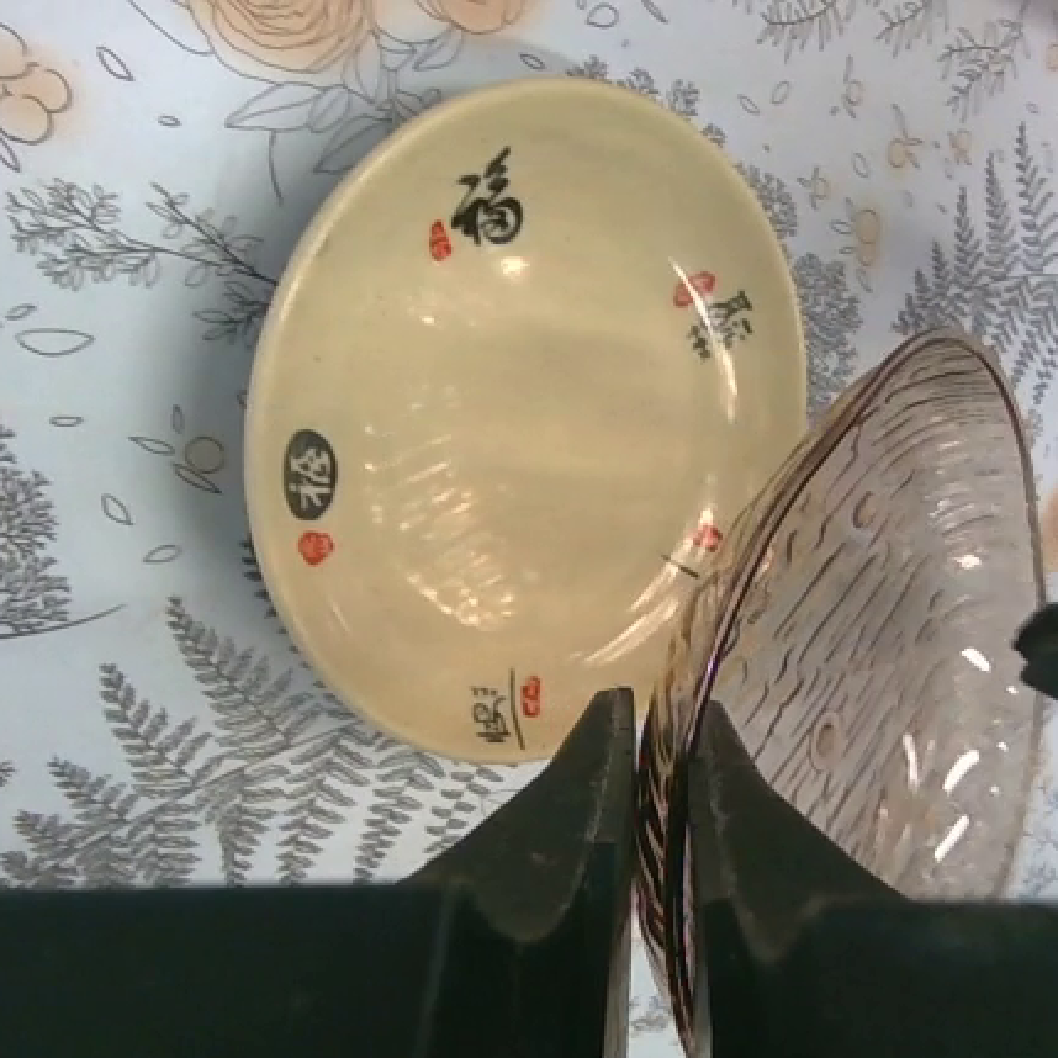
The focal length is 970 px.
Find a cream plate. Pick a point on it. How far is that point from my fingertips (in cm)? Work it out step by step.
Where the fingertips would meet: pixel (659, 718), depth ≈ 14.9 cm
Cream plate: pixel (526, 388), depth ≈ 22.2 cm
Forward = object depth − fingertip depth = 22.2 − 14.9 = 7.3 cm
Right of the fingertips ≈ -3.1 cm
Down from the fingertips ≈ -6.7 cm
Distance = √(forward² + right² + down²) = √(7.3² + (-3.1)² + (-6.7)²) = 10.4 cm
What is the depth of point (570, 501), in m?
0.24
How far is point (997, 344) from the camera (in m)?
0.36
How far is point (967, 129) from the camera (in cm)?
31.1
